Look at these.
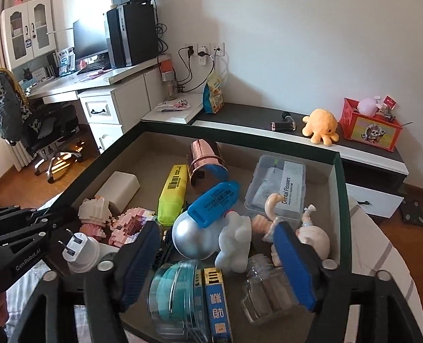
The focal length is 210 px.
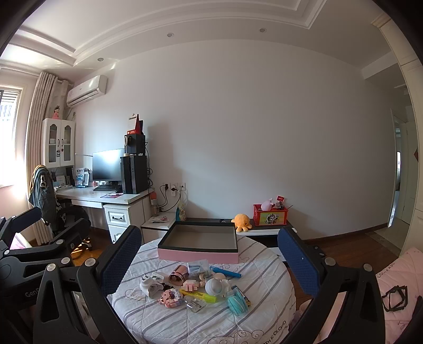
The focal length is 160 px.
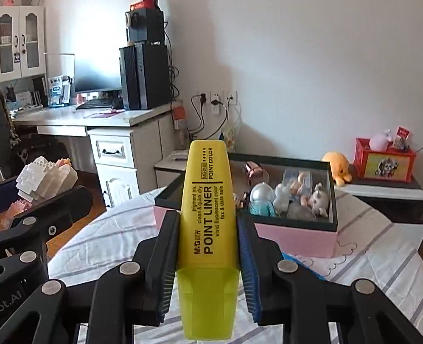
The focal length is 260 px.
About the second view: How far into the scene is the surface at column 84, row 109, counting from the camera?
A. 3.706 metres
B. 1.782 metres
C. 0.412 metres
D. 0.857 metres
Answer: B.
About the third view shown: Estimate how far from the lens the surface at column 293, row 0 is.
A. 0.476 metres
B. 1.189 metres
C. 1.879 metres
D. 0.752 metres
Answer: B.
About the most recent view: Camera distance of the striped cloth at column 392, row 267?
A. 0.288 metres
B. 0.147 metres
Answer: A.
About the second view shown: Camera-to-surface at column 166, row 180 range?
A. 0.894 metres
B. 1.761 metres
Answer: B.
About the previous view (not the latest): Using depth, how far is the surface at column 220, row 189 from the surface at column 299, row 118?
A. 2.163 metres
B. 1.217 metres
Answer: B.
